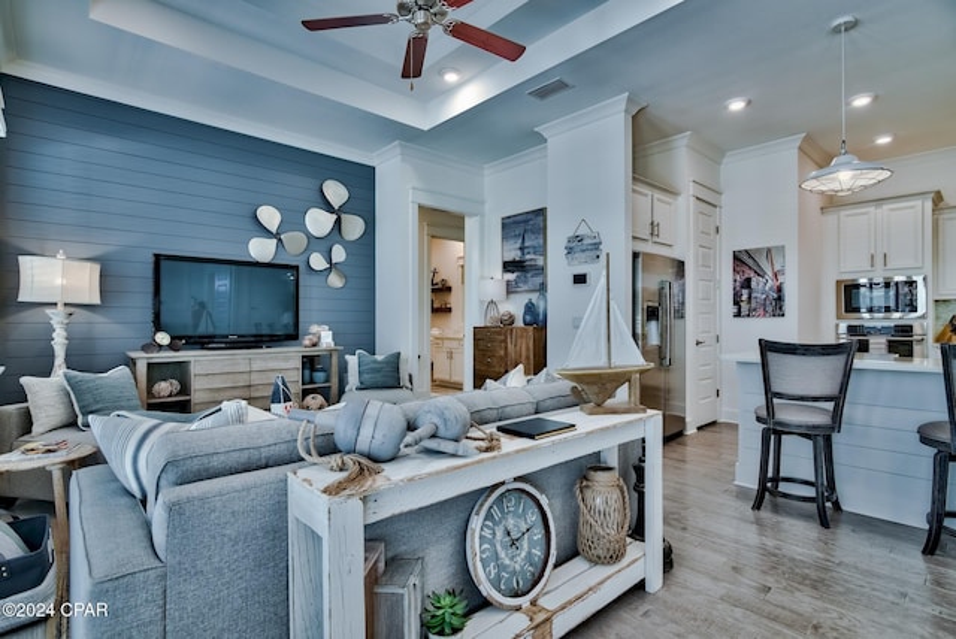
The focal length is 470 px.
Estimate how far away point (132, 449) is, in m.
1.38
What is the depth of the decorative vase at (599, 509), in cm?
189.1
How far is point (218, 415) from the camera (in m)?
1.52
